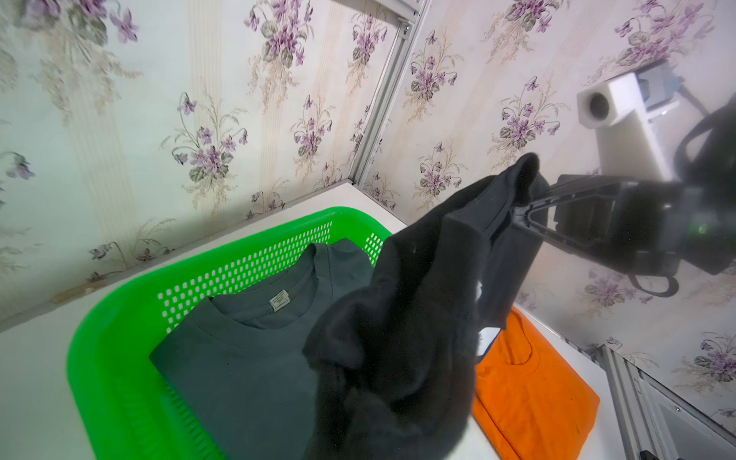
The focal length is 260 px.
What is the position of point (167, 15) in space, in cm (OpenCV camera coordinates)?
(-19.9, -20.1, 26.2)

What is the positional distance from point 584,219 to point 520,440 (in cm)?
31.0

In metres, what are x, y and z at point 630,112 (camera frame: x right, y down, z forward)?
(0.202, -0.081, 0.195)

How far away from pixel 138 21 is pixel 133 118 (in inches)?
3.53

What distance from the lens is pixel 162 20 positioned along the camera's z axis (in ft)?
0.85

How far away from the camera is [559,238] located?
0.726 ft

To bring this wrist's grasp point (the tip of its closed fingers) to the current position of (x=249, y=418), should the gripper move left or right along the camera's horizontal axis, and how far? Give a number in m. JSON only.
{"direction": "left", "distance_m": 0.116}

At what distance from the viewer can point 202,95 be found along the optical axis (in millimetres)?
329

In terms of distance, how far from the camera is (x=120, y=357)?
21.4 cm

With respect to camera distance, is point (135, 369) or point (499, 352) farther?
point (499, 352)

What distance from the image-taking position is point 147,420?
0.21 m

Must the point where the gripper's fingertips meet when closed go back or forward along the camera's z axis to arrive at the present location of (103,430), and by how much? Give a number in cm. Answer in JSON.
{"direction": "forward", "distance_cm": 7.2}

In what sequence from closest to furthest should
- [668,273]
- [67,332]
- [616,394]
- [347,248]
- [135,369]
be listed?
1. [668,273]
2. [135,369]
3. [67,332]
4. [347,248]
5. [616,394]

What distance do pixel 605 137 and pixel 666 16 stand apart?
0.43 metres

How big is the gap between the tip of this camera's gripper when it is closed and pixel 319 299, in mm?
294

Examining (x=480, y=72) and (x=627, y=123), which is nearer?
(x=627, y=123)

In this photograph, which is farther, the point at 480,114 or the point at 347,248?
the point at 480,114

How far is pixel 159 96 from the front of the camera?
0.957 feet

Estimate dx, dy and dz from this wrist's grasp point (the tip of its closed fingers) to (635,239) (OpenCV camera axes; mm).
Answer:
(206, -42, 99)

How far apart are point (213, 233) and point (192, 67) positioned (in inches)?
9.80

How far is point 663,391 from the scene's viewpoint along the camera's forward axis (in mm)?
555

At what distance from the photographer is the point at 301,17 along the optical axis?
38.2 centimetres

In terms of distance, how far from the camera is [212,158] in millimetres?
385

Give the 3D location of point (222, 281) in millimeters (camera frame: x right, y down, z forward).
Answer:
(-165, 60, 303)

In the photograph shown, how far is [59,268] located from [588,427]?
2.445ft

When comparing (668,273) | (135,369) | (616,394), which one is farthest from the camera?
(616,394)

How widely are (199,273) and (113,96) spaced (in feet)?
0.61
